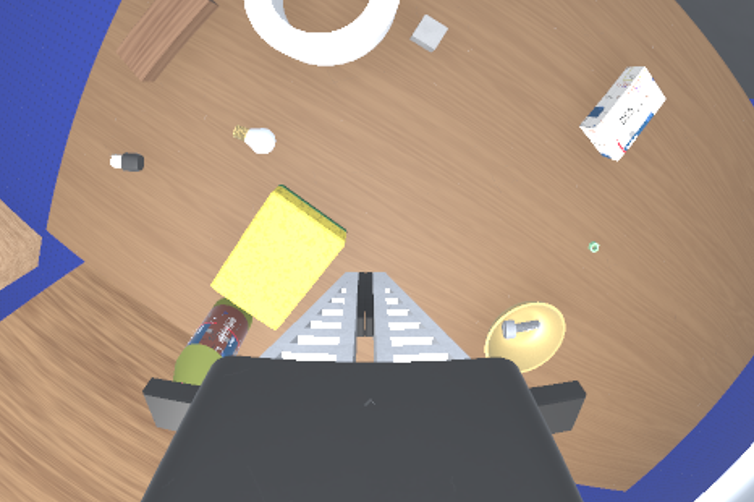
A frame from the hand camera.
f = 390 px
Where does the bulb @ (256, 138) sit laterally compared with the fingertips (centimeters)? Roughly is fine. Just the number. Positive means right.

-9

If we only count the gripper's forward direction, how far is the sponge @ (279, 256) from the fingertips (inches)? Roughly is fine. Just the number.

7

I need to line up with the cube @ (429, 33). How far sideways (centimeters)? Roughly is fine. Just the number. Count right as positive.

5

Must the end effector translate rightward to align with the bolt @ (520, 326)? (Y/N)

Y

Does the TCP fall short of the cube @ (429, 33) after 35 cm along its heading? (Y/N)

N

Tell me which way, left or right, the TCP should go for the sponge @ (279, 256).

left

